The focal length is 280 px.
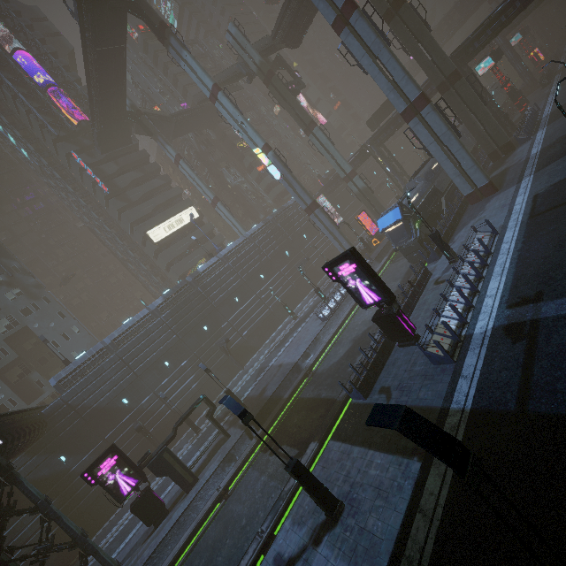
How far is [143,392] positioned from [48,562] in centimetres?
1475

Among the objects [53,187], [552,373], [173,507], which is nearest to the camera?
[552,373]

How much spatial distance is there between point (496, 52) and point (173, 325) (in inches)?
2139

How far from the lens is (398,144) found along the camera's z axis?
7569 centimetres

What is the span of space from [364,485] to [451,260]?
48.6 ft

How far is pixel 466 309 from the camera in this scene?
45.0 feet

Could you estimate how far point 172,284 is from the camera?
54406 millimetres

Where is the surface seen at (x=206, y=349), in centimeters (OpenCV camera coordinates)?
(-974, 850, 3603)

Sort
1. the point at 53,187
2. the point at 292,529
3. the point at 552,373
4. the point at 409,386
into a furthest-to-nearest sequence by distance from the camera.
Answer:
the point at 53,187 → the point at 409,386 → the point at 292,529 → the point at 552,373

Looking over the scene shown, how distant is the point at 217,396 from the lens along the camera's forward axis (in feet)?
115

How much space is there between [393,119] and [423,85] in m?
4.98

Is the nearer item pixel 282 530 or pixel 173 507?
pixel 282 530

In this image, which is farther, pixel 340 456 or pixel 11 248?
pixel 11 248

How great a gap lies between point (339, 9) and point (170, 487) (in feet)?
133

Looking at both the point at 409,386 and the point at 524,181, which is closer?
the point at 409,386

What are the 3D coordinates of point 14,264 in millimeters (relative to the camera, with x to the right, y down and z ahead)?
(-39034, -2637, 41156)

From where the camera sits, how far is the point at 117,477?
1869 cm

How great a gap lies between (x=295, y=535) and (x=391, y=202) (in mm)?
64127

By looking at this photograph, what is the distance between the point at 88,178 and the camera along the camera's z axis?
47.2m

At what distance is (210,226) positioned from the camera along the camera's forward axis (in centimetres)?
5481

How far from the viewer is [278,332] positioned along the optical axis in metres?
39.8

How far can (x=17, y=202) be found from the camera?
6362 cm

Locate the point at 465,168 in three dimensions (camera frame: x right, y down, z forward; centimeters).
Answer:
(1513, -949, 2345)
